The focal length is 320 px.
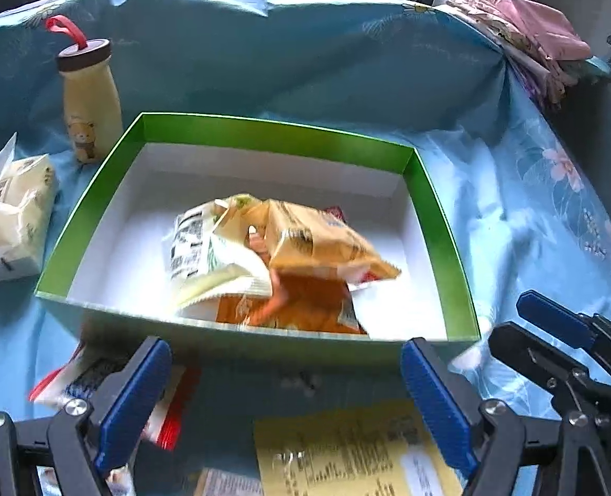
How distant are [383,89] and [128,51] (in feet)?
1.252

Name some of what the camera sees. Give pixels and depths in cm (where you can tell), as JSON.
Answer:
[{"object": "green box", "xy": [440, 222], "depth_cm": 23.7}, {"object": "red-and-white packet", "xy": [100, 379]}, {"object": "tissue pack", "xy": [8, 222]}, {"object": "yellow packet", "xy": [351, 468], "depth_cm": 15.7}, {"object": "yellow bottle", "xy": [87, 106], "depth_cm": 25.7}]

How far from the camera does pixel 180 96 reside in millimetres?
375

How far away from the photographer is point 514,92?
19.93 inches

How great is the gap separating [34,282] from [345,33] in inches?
19.92

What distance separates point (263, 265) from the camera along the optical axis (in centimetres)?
19.6

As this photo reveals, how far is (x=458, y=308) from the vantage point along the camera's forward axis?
19.8cm

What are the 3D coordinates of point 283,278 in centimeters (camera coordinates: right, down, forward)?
(-1.3, 1.8, 18.8)

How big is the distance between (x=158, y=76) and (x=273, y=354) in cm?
38.7

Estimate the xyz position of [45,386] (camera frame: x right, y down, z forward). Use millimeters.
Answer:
(-156, 84, 133)

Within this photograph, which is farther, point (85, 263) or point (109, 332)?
point (85, 263)

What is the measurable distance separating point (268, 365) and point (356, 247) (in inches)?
3.60

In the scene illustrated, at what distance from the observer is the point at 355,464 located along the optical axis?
159 mm

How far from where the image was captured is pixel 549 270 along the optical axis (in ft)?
1.121

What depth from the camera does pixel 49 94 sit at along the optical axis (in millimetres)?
297

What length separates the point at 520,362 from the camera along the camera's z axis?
114 millimetres

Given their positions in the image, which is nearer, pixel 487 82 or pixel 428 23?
pixel 428 23

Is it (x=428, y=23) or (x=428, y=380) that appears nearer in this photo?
(x=428, y=380)
